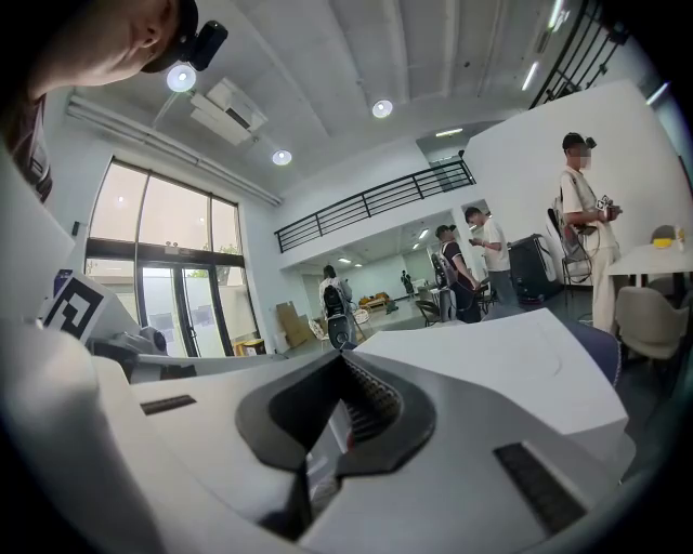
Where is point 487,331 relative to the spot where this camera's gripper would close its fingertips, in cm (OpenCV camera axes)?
(28.4, 5.9, 14.6)

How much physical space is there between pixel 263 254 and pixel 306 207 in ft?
6.205

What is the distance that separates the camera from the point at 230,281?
349.0 cm

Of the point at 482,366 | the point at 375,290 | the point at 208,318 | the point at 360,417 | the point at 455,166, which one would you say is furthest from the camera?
the point at 375,290

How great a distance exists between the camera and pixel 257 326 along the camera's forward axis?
12.536ft

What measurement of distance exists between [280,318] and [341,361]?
179.21 inches

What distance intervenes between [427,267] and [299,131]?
17.880ft

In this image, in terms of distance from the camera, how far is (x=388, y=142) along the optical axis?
3.865 m

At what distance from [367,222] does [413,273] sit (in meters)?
2.298

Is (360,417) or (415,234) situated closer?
(360,417)

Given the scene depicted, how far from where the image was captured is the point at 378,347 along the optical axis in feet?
1.230

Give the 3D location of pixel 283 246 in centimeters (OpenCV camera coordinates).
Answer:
(-198.5, -90.2, 492.4)

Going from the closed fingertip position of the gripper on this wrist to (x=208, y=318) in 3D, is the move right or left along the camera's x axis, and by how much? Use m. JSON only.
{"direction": "left", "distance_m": 2.839}

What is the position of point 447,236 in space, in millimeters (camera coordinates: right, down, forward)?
(1239, -469, 1787)

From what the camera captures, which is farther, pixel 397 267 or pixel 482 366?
pixel 397 267

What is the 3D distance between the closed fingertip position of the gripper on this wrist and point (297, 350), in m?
4.519

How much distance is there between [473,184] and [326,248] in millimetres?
4338

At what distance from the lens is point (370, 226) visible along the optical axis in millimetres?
4136

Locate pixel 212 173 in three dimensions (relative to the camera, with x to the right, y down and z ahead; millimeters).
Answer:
(-3146, -2389, 2852)

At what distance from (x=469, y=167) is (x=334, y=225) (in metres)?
4.023

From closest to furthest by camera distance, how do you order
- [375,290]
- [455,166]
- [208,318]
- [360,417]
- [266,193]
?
[360,417]
[208,318]
[455,166]
[266,193]
[375,290]

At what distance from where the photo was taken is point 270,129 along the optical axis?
304.3 centimetres

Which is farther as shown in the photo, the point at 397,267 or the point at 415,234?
the point at 397,267

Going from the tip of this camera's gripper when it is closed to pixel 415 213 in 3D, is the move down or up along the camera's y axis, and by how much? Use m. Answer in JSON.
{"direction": "up", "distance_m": 1.587}

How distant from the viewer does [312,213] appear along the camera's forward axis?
455.9 cm

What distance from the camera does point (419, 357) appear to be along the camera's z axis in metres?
0.270

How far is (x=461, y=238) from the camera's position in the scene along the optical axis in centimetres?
343.7
